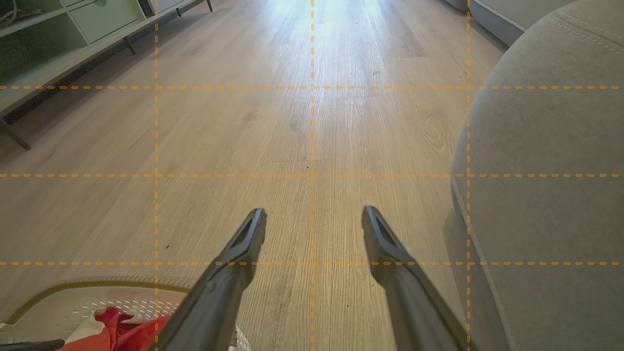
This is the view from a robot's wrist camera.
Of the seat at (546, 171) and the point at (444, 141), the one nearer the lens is the seat at (546, 171).
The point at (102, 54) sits 150.8 cm from the camera.
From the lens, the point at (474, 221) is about 30.2 cm away.
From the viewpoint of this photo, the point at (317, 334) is 35.5 cm away.
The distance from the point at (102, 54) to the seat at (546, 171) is 217.5 cm.
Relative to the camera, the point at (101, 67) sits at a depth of 145.2 cm.
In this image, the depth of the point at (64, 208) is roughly 61.5 cm.
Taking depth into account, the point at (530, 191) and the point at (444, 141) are 43.4 cm apart.
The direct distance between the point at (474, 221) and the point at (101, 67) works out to 203.6 cm.
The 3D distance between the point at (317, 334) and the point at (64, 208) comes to 72.6 cm.
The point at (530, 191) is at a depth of 20.9 cm.
